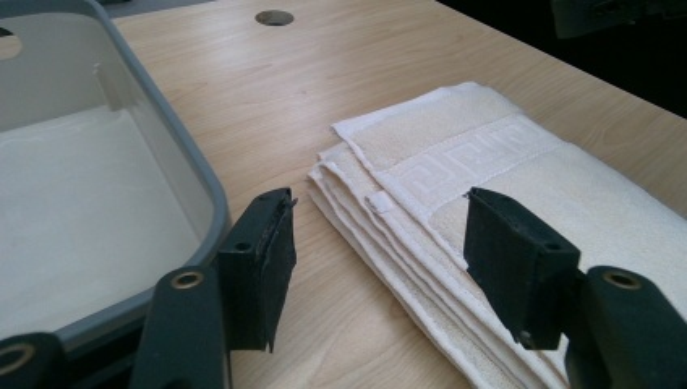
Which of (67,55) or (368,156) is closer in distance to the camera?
(368,156)

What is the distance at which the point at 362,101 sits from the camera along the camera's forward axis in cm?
33.8

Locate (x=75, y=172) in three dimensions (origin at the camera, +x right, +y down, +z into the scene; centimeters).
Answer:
(-19.1, -1.6, 24.9)

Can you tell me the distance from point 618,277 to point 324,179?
0.577 ft

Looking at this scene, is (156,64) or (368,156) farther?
(156,64)

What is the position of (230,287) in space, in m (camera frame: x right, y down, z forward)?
(-0.023, 0.019, 0.071)

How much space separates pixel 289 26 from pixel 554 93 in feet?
1.039

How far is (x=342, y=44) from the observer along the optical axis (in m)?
0.415

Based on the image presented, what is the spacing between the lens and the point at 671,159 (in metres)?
0.311

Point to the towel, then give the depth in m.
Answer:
(452, 195), 0.209 m

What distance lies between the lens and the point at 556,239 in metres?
0.073

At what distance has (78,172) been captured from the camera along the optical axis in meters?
0.249

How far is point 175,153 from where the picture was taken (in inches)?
6.85

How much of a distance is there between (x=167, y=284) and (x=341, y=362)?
0.139 meters

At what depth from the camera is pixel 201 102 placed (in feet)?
1.045

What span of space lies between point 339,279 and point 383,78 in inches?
9.37

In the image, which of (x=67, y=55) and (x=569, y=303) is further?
(x=67, y=55)

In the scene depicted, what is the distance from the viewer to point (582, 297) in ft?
0.214
